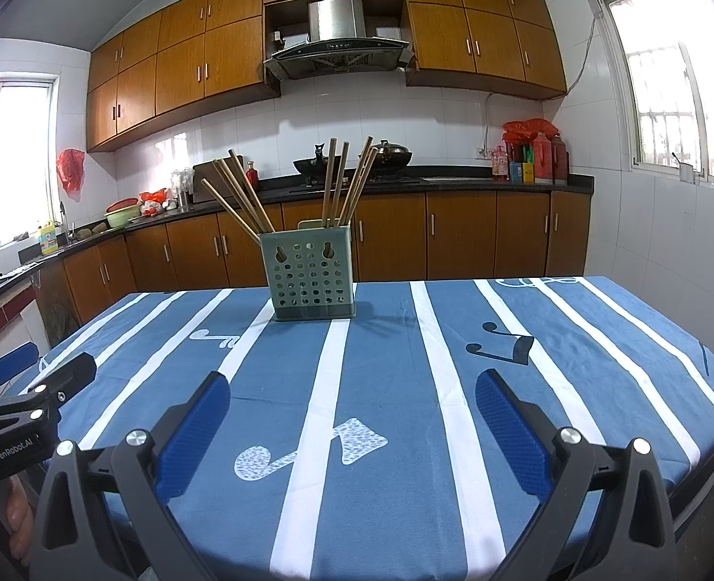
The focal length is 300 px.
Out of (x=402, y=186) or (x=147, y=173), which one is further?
(x=147, y=173)

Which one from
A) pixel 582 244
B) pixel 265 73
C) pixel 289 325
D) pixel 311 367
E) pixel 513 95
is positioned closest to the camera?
pixel 311 367

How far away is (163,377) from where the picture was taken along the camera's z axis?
1.059ft

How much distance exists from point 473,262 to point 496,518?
1.595 metres

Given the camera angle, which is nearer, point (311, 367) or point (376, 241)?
point (311, 367)

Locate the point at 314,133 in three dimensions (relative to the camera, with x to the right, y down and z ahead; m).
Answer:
(-0.292, -1.081, 1.846)

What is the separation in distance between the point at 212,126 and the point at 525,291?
2253 millimetres

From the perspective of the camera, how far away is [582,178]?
146.5 cm

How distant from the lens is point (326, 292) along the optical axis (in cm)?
44.6

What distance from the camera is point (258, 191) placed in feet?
6.322

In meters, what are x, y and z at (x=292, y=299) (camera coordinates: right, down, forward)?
(-0.098, 0.014, 0.451)

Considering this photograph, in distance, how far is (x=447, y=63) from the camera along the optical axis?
134.8 centimetres

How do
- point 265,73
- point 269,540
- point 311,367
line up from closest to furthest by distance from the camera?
point 269,540
point 311,367
point 265,73

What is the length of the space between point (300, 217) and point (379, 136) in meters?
0.884

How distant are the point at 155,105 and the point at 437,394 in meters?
2.250

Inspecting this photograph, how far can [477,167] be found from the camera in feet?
6.286

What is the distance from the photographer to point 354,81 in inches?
67.15

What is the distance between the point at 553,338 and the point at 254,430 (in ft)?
1.288

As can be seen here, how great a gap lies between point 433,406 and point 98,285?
186.3cm

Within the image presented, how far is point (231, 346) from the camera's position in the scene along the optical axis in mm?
395

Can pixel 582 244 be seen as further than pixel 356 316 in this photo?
Yes

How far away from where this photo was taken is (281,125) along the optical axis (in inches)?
71.60

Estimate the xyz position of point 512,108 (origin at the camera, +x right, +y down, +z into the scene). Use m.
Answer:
(1.187, -1.383, 1.735)
